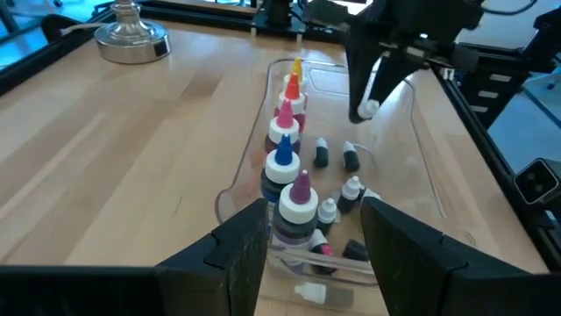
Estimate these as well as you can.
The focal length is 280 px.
From where the picture was taken, the bottle seen at 368,109 is about 31.1 centimetres away.
From where the picture was taken, the spot at 210,61 is about 55.6 centimetres away.
From where the picture was taken, the spot at 313,33 is about 66.7 centimetres away.
From where the picture was taken, the spot at 401,32 is about 27.0 centimetres away.
